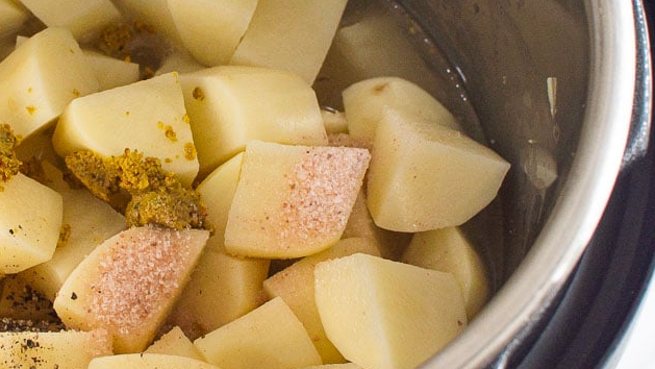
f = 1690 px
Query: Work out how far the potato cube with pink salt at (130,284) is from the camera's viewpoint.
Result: 41.7 cm
